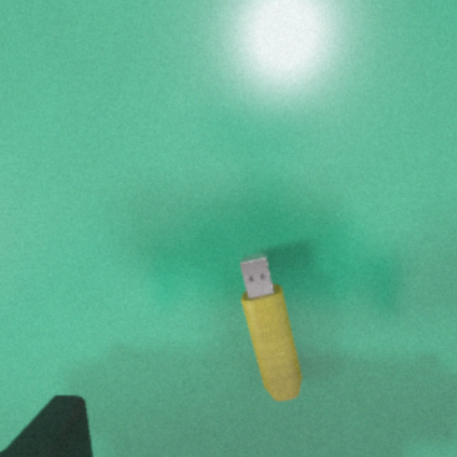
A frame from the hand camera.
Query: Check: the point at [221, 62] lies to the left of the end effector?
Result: yes
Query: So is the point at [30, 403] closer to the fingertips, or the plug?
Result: plug
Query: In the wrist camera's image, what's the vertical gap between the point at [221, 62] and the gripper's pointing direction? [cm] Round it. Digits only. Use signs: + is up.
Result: 9
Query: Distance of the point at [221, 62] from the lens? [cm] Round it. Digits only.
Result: 12
